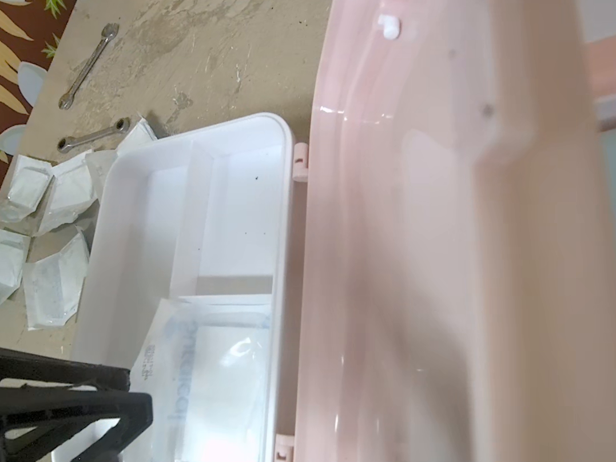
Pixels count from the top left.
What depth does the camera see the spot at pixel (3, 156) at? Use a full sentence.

The spot at pixel (3, 156) is at a depth of 66 centimeters.

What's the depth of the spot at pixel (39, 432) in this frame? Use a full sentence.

The camera depth at the spot at pixel (39, 432) is 18 centimeters.

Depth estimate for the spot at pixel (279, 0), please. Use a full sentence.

The camera depth at the spot at pixel (279, 0) is 48 centimeters.

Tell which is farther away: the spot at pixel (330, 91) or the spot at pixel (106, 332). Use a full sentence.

Of the spot at pixel (330, 91) and the spot at pixel (106, 332), the more distant from the viewpoint is the spot at pixel (106, 332).

